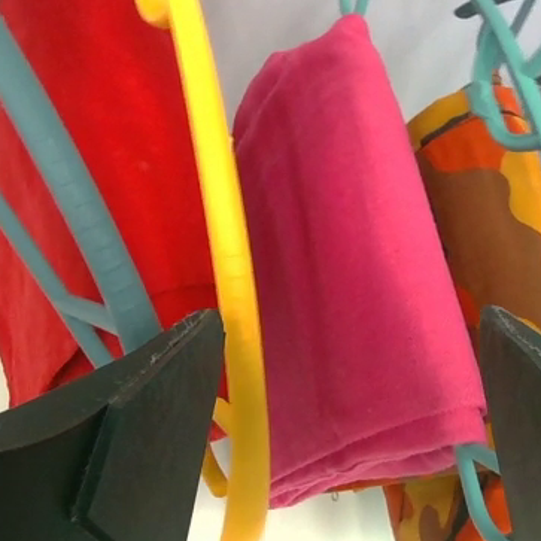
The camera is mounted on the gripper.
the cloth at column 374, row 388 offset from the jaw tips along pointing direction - 4.1cm
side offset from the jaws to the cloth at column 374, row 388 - Right 1.2cm
